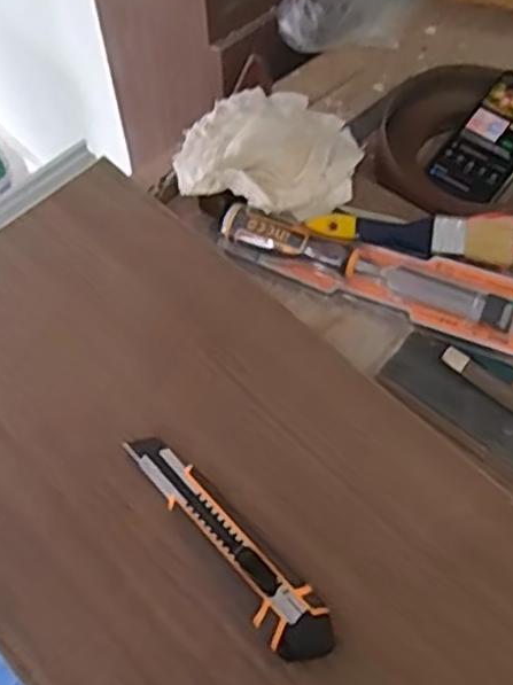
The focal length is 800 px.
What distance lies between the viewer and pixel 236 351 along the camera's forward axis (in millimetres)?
678

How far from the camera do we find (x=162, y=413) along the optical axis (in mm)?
662

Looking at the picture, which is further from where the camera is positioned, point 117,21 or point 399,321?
point 117,21

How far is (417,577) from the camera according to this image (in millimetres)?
601

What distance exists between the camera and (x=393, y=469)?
640 mm

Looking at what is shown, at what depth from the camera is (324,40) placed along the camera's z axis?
0.91 metres

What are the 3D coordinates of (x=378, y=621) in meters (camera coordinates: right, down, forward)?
(0.088, 0.200, 0.592)

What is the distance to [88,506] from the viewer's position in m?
0.62

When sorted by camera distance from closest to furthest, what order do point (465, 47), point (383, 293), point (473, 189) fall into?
1. point (383, 293)
2. point (473, 189)
3. point (465, 47)

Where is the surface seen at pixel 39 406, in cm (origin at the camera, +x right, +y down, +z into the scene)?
(-17.9, 5.2, 67.0)

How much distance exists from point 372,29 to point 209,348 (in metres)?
0.47

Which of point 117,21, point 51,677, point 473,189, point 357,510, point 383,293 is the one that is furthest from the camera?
point 117,21

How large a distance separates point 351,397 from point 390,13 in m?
0.51

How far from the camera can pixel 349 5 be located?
2.937ft

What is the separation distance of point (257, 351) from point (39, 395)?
185 mm

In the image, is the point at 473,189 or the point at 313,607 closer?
the point at 313,607

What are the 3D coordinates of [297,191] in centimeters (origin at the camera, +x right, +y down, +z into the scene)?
(3.9, -14.4, 75.1)

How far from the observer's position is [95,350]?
691 millimetres

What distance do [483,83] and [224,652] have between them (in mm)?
622

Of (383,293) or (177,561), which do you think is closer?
(177,561)

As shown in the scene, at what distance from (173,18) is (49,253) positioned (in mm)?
378

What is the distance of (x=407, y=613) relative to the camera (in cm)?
59.1

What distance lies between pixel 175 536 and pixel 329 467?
0.13 m
